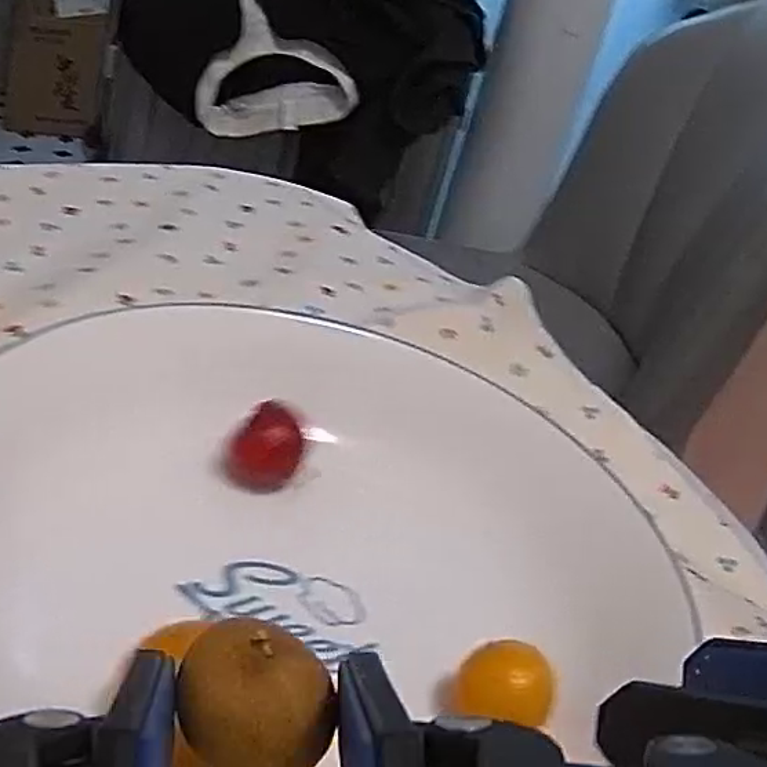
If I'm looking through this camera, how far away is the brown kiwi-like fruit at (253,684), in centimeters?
13.7 cm
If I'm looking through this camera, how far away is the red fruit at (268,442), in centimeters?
30.2 cm
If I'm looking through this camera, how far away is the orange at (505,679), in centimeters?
24.4 cm
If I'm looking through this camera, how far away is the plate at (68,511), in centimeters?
27.9 cm
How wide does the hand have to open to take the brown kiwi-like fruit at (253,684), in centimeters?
2.4 cm
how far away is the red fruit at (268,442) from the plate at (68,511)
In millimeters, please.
63 mm
